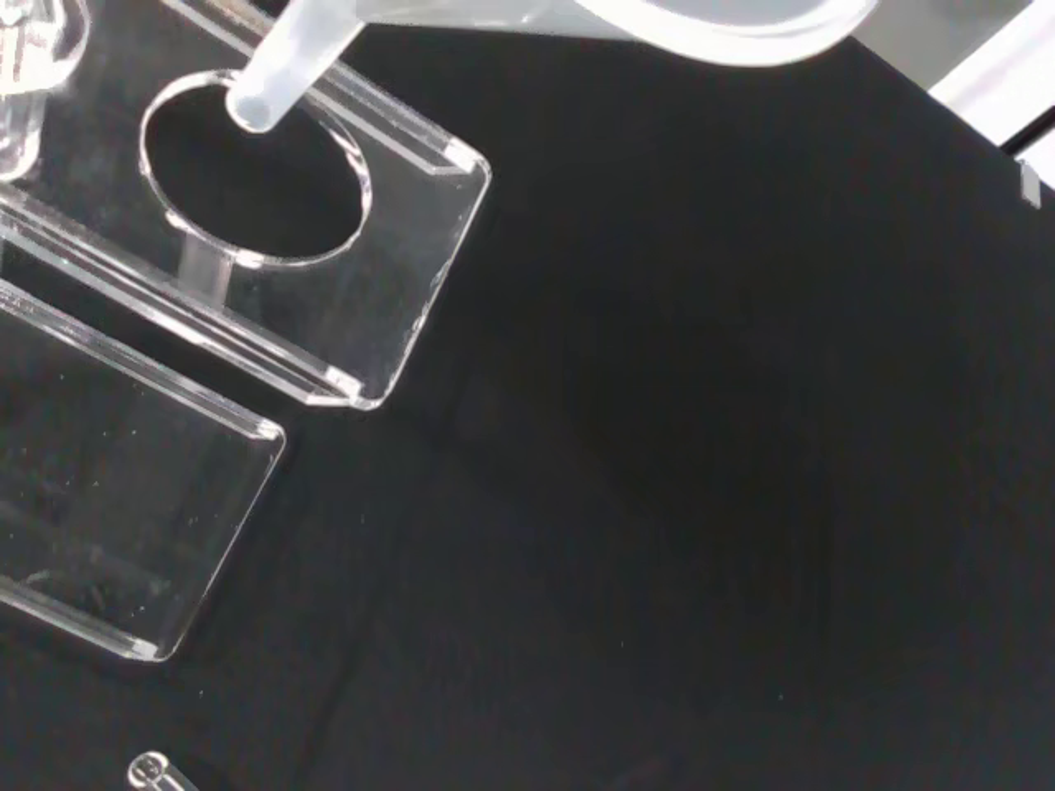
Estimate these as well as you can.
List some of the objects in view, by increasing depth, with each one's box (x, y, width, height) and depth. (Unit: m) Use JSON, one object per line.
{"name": "clear acrylic stand", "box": [0, 0, 490, 409], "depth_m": 0.199}
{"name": "clear acrylic stand", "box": [0, 280, 285, 382], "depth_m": 0.353}

